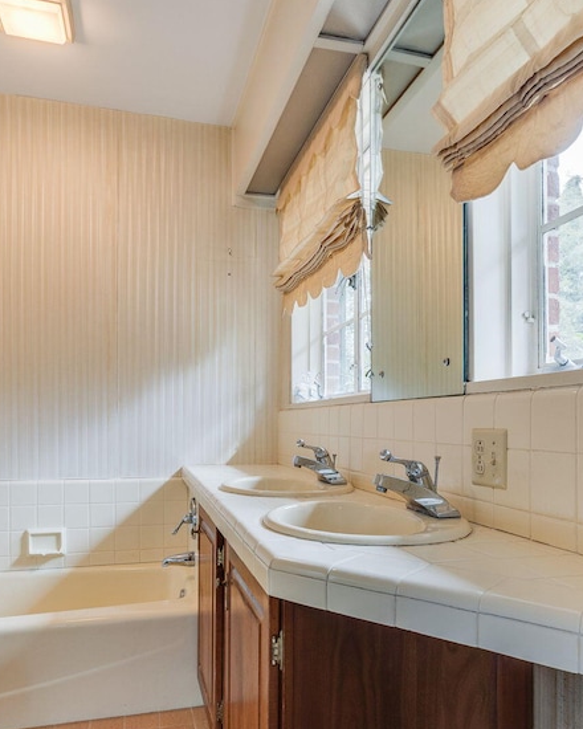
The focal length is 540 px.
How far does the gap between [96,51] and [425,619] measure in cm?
256

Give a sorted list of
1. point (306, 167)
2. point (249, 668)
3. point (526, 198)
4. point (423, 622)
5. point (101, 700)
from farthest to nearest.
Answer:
point (306, 167)
point (101, 700)
point (526, 198)
point (249, 668)
point (423, 622)

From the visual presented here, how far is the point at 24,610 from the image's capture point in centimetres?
241

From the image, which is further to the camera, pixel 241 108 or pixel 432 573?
pixel 241 108

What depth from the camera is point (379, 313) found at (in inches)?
71.3

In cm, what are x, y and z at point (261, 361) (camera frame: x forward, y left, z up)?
(293, 16, 1)

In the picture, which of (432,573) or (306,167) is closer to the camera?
(432,573)

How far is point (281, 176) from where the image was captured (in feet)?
9.18

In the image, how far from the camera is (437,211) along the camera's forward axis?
1.47 meters

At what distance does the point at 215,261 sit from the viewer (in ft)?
9.55

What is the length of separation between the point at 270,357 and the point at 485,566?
2.20 meters

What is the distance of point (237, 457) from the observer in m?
2.84

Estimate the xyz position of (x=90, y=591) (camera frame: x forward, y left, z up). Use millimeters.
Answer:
(2477, 954, -1084)

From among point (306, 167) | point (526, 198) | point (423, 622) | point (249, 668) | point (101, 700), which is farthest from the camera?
point (306, 167)

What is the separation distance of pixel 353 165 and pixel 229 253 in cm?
119

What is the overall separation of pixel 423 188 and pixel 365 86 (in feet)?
1.75

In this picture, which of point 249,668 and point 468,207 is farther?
point 468,207

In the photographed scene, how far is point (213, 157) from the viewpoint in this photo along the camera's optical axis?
116 inches

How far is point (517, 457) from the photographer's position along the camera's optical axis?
1.06 metres

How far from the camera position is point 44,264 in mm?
2647

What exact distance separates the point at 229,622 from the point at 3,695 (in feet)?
3.74

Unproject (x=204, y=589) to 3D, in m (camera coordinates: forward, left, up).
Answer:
(1.79, 0.30, -0.78)

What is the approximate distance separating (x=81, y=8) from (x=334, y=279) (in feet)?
4.53
